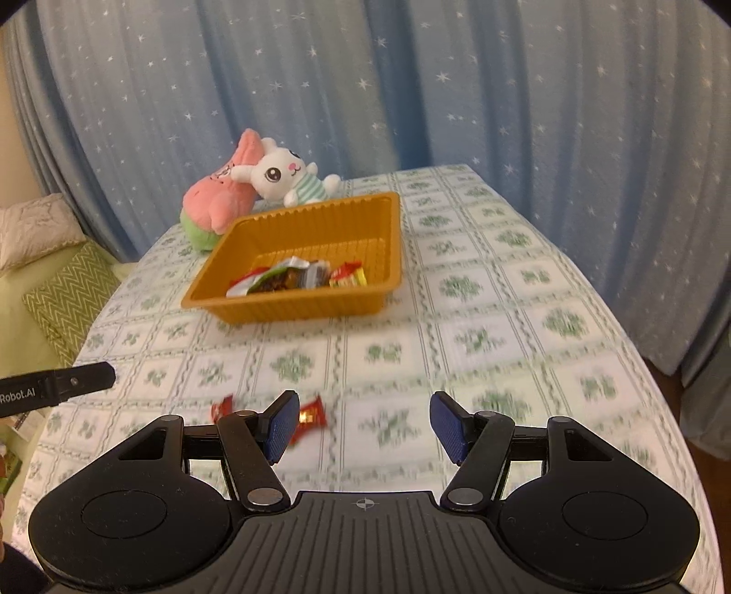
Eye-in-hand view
**Could you estimate how far the spot at pixel x=166, y=319 is from the camera, in cm? Round it. Answer in a sentence.**
The spot at pixel x=166, y=319 lies at roughly 47 cm from the camera.

**Say the depth of the spot at pixel x=556, y=214. Give it in cm. Round it. Answer in a sentence.**
Relative to the camera, the spot at pixel x=556, y=214 sits at a depth of 77 cm.

**i need the depth for the spot at pixel x=585, y=102
Give it in cm. Round it. Answer in a sentence.**
In this image, the depth of the spot at pixel x=585, y=102 is roughly 54 cm.

**which one closer to camera, the spot at pixel x=515, y=442 or the spot at pixel x=508, y=514? Answer in a sentence.**
Between the spot at pixel x=515, y=442 and the spot at pixel x=508, y=514, the lens is nearest to the spot at pixel x=508, y=514.

**camera-to-spot at pixel x=94, y=156 minus camera-to-spot at pixel x=516, y=253, in cm? Round it. Answer in a sentence.**
The difference in camera distance, the spot at pixel x=94, y=156 minus the spot at pixel x=516, y=253, is 50 cm.

